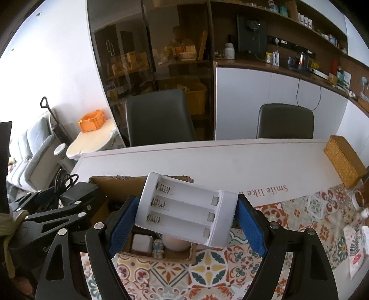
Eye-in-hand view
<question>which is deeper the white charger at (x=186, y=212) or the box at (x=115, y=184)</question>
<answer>The box lies farther out.</answer>
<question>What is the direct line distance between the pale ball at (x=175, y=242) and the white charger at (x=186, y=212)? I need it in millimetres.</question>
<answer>About 213mm.</answer>
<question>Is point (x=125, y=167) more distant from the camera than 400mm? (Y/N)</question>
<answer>Y</answer>
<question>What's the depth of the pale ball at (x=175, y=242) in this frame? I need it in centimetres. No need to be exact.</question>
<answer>The pale ball at (x=175, y=242) sits about 27cm away.</answer>
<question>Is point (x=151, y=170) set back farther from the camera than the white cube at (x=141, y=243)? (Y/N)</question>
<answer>Y</answer>
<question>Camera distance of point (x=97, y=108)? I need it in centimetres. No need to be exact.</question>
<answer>I'd say 133cm.</answer>
